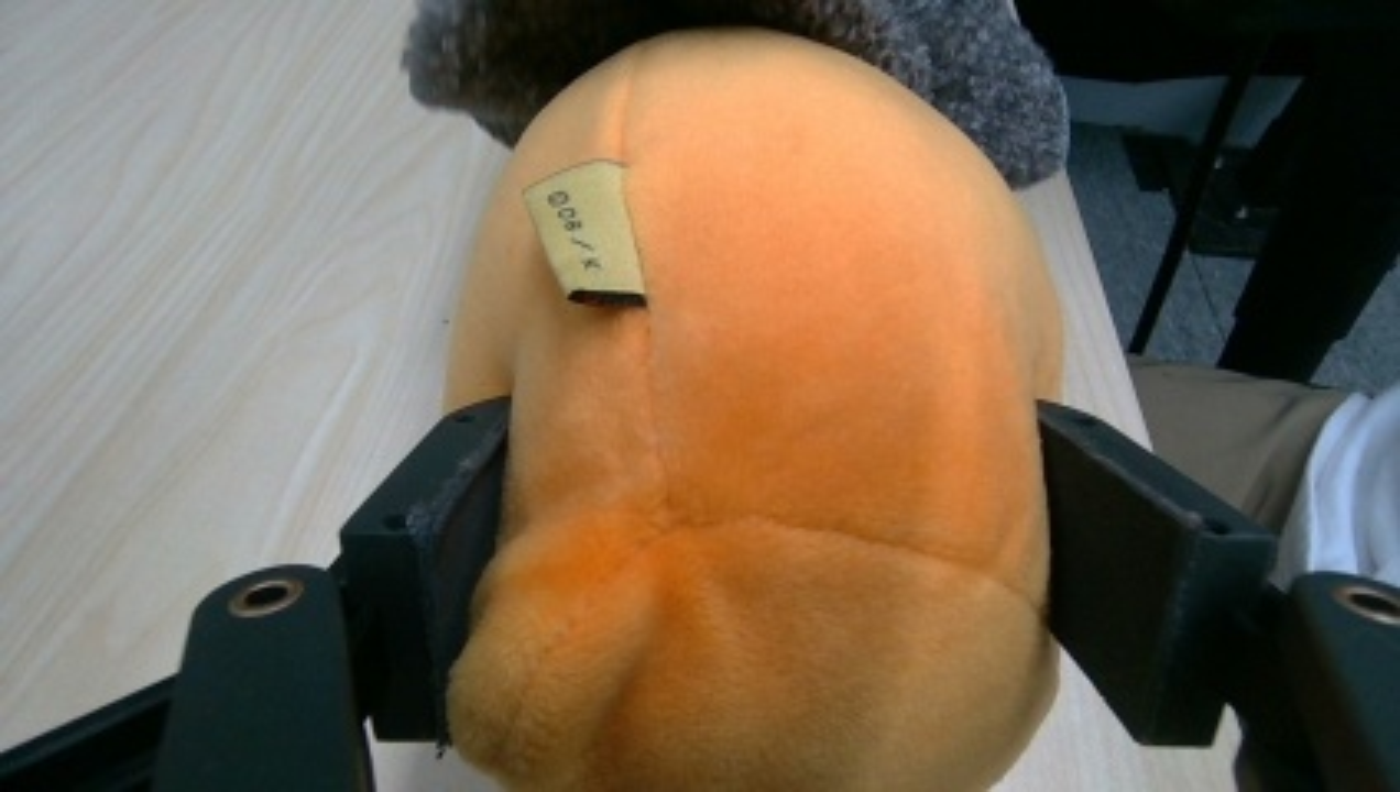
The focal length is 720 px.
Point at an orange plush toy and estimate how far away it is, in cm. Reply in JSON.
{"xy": [761, 315], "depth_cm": 7.2}
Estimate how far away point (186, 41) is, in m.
0.344
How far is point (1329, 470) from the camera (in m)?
0.282
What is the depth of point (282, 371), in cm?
21.6
